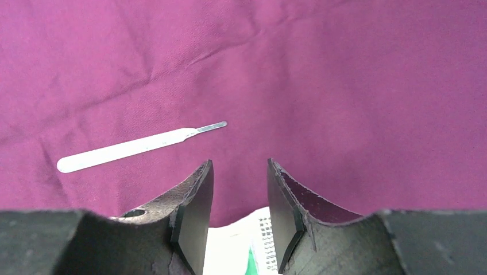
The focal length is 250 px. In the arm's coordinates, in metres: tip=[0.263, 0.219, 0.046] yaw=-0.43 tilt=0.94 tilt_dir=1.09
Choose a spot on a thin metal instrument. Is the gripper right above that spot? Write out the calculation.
Thin metal instrument: at (78, 161)
Going straight down, the gripper lands at: (236, 163)
Offset right in the image ≈ -0.114 m
Offset up in the image ≈ 0.001 m
Image right, in the arm's axes = (cos(yaw), sin(yaw)) = (cos(-0.43), sin(-0.43)) = (0.909, -0.417)
Image up, in the arm's axes = (-sin(yaw), cos(yaw)) = (0.417, 0.909)
Move = offset right × image right + offset up × image up = -0.114 × (0.909, -0.417) + 0.001 × (0.417, 0.909) = (-0.103, 0.048) m
Target = tip + move = (0.263, 0.219) + (-0.103, 0.048) = (0.160, 0.267) m
Distance to move = √((-0.103)² + 0.048²) = 0.114 m
Lined up (within 0.02 m)? 0.114 ≥ 0.02, so no
